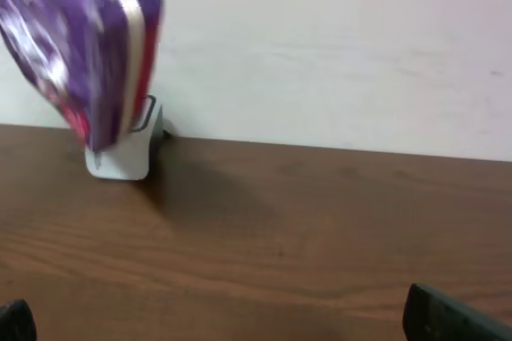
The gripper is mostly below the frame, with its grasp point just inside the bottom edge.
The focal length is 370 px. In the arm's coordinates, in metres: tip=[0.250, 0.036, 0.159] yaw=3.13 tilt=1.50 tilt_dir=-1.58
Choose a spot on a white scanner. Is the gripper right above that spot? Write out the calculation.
White scanner: at (124, 158)
Spot straight below the gripper: below the image
Error right in the image ≈ -0.113 m
Error up in the image ≈ 0.370 m
Image right, in the arm's axes = (cos(yaw), sin(yaw)) = (cos(3.13), sin(3.13)) = (-1.000, 0.012)
Image up, in the arm's axes = (-sin(yaw), cos(yaw)) = (-0.012, -1.000)
Move = error right * image right + error up * image up = -0.113 * (-1.000, 0.012) + 0.370 * (-0.012, -1.000) = (0.109, -0.371) m
New position = tip + move = (0.250, 0.036) + (0.109, -0.371) = (0.359, -0.335) m
Distance to move = sqrt(0.109^2 + (-0.371)^2) = 0.387 m
Lined up (within 0.02 m)? 0.387 >= 0.02, so no
